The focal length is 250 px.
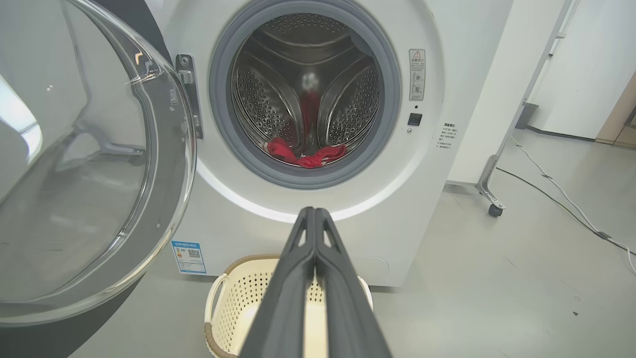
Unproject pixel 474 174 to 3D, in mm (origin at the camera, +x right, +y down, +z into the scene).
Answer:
(718, -21, 1101)

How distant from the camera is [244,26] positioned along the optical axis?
32.8 cm

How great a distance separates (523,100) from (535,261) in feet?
1.98

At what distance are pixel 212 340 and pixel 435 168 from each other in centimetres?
44.8

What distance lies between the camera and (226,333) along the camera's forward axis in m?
0.45

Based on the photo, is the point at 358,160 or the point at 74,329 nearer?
the point at 74,329

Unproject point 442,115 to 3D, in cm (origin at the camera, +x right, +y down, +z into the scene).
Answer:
(19.7, -10.1, 38.0)

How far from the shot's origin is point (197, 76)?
0.36 metres

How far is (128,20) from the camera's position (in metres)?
0.24

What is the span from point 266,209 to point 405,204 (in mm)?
274

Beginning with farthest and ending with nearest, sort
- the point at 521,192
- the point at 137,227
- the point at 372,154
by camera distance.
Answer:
the point at 521,192 > the point at 372,154 > the point at 137,227

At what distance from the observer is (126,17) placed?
0.770 ft

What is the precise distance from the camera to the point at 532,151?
6.165 ft

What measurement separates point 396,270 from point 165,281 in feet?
1.81

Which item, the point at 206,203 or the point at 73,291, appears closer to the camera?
the point at 73,291

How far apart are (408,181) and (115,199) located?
0.43m

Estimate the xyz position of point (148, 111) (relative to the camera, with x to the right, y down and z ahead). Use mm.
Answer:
(-180, -71, 251)

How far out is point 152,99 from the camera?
0.24 meters

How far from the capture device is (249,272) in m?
0.50

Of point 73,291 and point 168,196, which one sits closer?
point 73,291

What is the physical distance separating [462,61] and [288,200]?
371 mm

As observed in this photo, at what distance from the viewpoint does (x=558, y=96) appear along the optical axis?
2.35 metres

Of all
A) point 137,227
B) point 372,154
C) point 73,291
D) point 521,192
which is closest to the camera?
point 73,291
